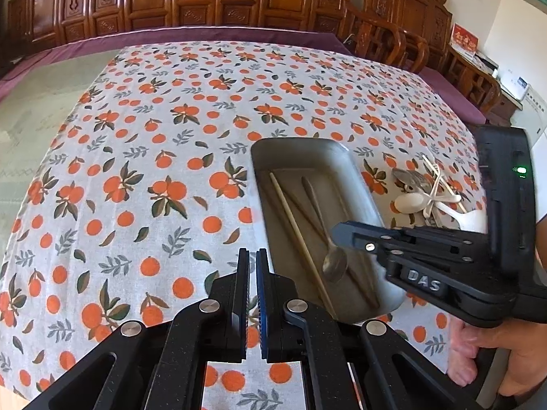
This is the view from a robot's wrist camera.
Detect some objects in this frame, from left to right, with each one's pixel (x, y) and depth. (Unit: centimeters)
wooden chopstick: [323, 292], 23.3 cm
metal spoon: [335, 265], 24.9 cm
gray metal tray: [342, 194], 30.5 cm
white plastic spoon: [411, 203], 30.2 cm
metal spoon: [414, 179], 33.4 cm
purple seat cushion: [438, 87], 91.0 cm

